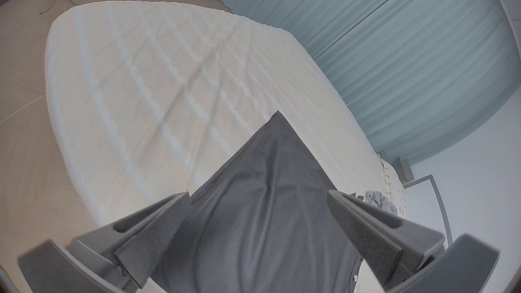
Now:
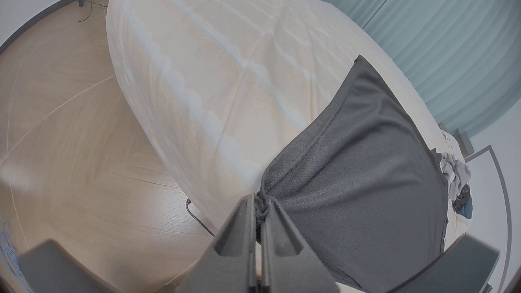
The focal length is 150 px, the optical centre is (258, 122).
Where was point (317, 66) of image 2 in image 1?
[205, 142]
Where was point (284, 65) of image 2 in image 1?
[165, 151]
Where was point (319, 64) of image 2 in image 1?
[210, 139]
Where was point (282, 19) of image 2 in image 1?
[193, 79]
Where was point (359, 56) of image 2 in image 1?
[277, 113]
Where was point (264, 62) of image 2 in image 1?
[143, 154]
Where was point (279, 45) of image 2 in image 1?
[169, 125]
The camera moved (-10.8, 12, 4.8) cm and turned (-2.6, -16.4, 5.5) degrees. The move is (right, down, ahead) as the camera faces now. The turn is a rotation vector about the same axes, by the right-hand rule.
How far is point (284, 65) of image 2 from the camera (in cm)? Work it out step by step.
In image 1: (165, 151)
Lens distortion: too large to triangulate
Depth ≈ 19.0 cm
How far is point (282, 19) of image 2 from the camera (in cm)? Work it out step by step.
In image 1: (193, 79)
Lens distortion: too large to triangulate
Depth ≈ 27.7 cm
